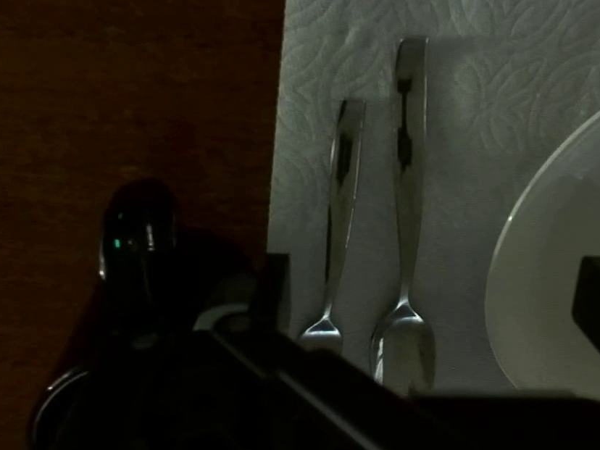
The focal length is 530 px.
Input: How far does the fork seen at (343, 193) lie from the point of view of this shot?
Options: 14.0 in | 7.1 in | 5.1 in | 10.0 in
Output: 10.0 in
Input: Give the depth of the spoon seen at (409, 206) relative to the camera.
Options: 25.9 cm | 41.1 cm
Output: 25.9 cm
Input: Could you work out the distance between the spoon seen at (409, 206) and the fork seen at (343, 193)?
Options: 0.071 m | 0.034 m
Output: 0.034 m
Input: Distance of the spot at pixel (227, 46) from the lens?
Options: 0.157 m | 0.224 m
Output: 0.224 m
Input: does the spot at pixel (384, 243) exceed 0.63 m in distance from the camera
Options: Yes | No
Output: No
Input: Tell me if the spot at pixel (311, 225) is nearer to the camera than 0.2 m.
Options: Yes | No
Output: No
